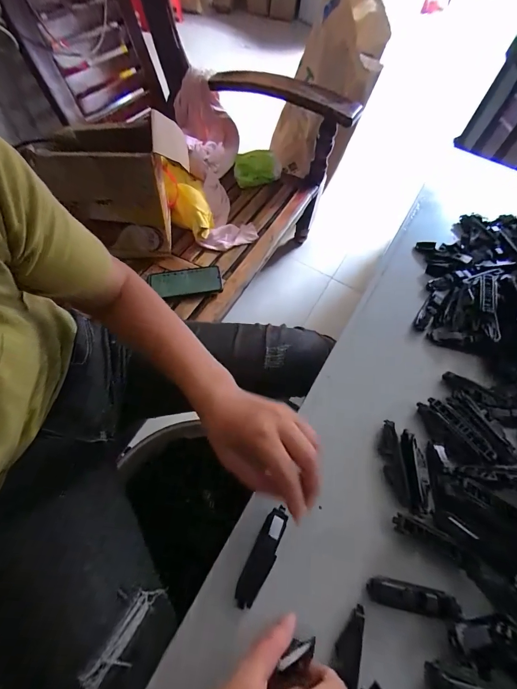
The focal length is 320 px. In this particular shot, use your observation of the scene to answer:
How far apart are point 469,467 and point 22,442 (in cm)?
46.1

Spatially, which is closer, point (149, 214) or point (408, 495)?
point (408, 495)

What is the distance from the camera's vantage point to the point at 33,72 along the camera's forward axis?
0.632m

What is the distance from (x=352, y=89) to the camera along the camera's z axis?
2.799ft

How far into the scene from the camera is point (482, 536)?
0.321 meters

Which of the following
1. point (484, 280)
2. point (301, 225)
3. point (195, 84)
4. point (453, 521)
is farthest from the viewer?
point (301, 225)

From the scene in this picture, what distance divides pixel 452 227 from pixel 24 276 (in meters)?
0.635

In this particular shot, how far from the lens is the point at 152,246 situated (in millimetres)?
768

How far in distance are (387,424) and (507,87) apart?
1.118 metres

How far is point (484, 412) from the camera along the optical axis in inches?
15.09

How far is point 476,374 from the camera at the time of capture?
410 millimetres

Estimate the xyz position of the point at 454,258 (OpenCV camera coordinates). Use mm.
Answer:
(310, -139, 499)

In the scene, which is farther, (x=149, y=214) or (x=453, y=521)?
(x=149, y=214)

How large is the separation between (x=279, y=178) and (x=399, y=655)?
1.046 meters

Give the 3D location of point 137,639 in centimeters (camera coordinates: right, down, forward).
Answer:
(-13.0, 31.3, 37.9)

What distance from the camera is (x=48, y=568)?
1.257 ft

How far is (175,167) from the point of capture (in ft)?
3.010

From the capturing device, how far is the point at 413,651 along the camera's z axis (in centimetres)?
29.8

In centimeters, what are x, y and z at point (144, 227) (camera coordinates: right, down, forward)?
(-26.8, -27.9, 72.9)

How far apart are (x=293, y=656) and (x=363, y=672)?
64 millimetres

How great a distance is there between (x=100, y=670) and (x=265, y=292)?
99.4 cm

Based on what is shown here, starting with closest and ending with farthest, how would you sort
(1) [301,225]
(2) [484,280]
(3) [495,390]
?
(3) [495,390]
(2) [484,280]
(1) [301,225]

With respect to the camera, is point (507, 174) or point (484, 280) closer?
point (484, 280)
